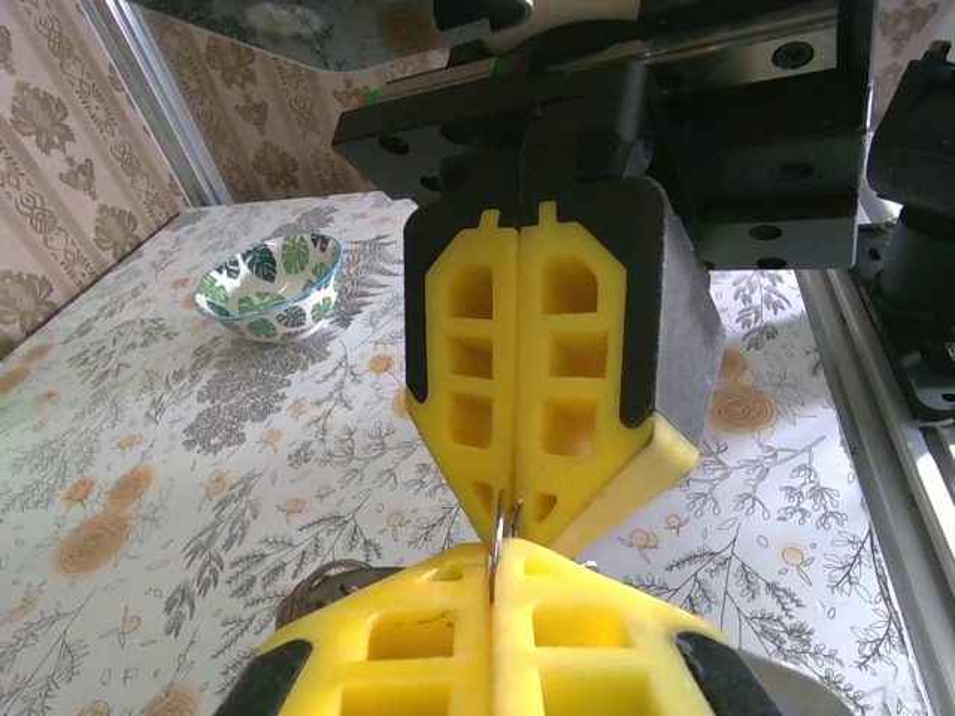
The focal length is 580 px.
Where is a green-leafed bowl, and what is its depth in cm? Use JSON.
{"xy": [293, 305], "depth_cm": 43.2}
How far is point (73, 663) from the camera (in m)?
0.296
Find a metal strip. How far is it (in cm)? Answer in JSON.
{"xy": [164, 97], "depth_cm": 72.6}
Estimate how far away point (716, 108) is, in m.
0.111
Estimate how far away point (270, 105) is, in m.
0.719
